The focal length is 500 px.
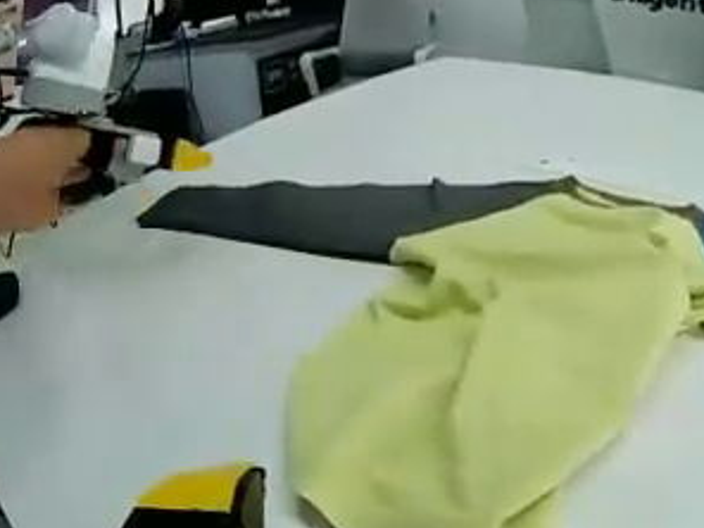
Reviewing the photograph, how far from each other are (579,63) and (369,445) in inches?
80.94

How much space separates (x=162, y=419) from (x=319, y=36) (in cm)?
234.4

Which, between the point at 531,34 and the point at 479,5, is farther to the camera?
the point at 479,5

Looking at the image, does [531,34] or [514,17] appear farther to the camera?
[514,17]

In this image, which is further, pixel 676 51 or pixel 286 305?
pixel 676 51

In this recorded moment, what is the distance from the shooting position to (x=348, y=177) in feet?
1.81

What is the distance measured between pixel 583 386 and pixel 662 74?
2.57 metres

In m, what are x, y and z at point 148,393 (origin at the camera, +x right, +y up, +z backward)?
(-0.138, -0.081, -0.304)

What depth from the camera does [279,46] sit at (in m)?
2.16

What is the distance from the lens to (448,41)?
2.48 meters

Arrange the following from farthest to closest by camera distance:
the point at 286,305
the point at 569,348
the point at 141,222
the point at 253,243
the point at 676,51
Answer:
the point at 676,51, the point at 141,222, the point at 253,243, the point at 286,305, the point at 569,348

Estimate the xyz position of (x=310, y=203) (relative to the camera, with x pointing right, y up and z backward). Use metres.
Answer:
(-0.042, 0.058, -0.494)

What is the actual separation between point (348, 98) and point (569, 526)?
0.80 m

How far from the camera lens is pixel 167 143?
1.227 feet

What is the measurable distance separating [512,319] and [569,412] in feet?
0.22

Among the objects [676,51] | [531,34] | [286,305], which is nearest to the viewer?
[286,305]

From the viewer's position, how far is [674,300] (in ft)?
0.84

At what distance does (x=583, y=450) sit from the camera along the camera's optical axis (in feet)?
0.68

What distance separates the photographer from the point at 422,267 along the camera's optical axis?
14.92 inches

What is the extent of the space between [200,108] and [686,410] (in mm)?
2545

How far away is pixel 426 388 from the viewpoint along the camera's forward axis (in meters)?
0.27

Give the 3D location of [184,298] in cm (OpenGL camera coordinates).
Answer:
(-13.7, -2.7, -39.0)

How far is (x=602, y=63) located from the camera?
73.54 inches
